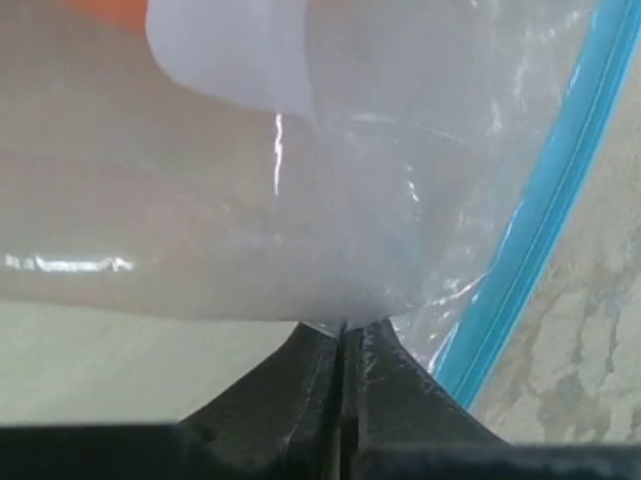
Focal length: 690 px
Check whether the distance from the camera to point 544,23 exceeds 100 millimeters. Yes
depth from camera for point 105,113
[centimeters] Roughly 18.0 centimeters.
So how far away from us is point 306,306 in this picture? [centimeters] It's roughly 21.6 centimeters from the lens.
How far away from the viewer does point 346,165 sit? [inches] Around 8.2 inches.
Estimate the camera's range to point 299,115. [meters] Its depth is about 0.200 meters.
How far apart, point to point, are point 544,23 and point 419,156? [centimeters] Just about 6.4 centimeters.
